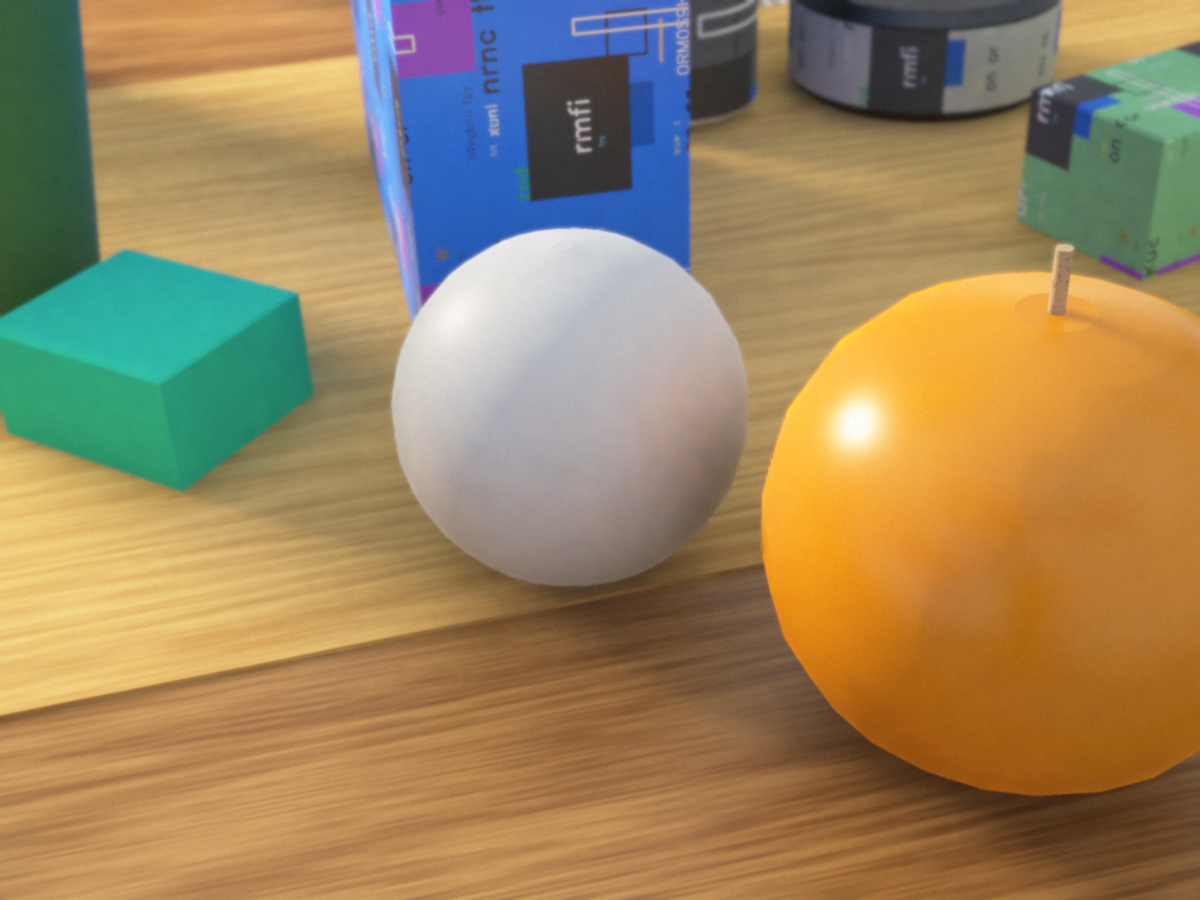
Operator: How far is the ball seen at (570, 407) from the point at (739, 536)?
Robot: 67 millimetres
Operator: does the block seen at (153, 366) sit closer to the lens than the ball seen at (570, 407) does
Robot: No
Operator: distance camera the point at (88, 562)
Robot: 322 millimetres
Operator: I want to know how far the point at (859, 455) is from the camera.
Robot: 231 millimetres
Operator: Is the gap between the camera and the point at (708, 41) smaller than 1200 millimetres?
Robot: Yes
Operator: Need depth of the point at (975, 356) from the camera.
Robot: 230 millimetres
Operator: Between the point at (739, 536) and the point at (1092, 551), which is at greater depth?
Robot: The point at (739, 536)
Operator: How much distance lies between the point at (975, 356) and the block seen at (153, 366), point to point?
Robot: 176 millimetres
